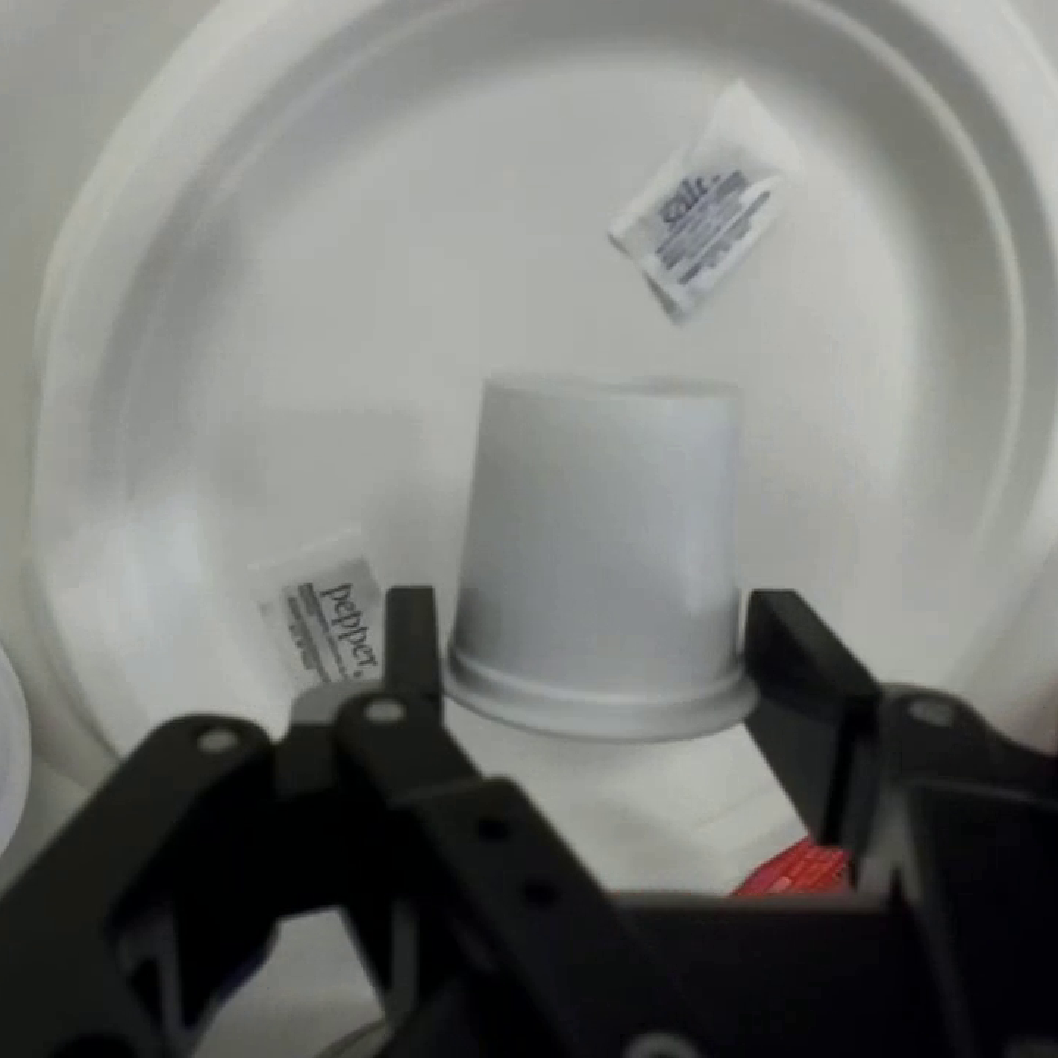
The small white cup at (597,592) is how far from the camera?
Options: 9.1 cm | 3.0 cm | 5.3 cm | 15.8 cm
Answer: 15.8 cm
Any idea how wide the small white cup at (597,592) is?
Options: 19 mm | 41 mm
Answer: 41 mm
